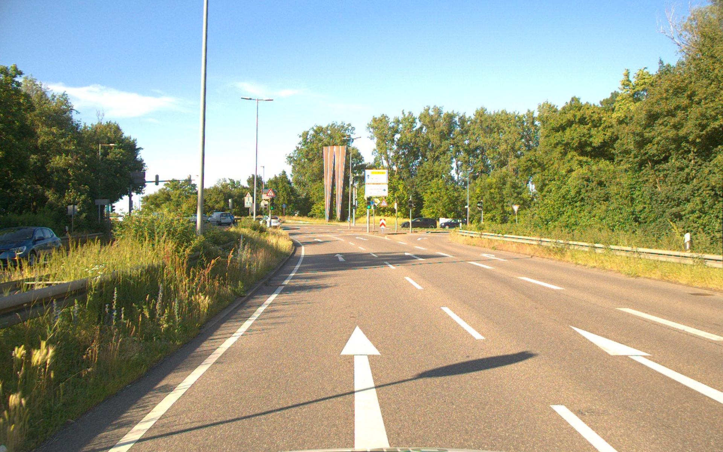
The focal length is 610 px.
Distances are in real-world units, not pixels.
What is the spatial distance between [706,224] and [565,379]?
17.9 m

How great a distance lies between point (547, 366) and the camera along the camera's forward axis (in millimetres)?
6385

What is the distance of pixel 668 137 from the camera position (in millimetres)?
22511

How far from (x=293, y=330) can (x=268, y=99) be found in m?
39.3

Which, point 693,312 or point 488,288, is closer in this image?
point 693,312

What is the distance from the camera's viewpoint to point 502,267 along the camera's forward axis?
62.8 ft

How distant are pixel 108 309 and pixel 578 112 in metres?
43.2

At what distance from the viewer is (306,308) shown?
1060 centimetres

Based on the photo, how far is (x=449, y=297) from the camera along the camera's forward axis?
12114 mm

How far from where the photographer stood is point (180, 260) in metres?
10.6

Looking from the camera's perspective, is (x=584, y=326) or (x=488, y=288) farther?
(x=488, y=288)

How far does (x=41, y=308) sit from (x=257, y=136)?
1576 inches

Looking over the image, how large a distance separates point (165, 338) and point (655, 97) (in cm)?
2042

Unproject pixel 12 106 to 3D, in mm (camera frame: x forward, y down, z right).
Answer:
(28412, -5143, -16607)

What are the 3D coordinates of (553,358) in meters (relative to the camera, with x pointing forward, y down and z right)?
(6.77, 1.44, 2.07)

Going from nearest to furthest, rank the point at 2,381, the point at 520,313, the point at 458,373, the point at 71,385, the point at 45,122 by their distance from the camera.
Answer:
the point at 2,381 < the point at 71,385 < the point at 458,373 < the point at 520,313 < the point at 45,122

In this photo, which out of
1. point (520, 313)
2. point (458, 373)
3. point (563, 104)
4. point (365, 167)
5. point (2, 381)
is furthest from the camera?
point (365, 167)

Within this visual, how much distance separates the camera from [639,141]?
23134 millimetres

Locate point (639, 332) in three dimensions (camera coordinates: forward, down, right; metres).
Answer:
(8.21, 1.42, 3.68)

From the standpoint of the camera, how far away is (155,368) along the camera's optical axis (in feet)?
20.7

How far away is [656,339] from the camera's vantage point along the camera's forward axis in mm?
7901

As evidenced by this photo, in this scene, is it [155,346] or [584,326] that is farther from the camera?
[584,326]

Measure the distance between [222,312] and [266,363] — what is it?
3.78 m
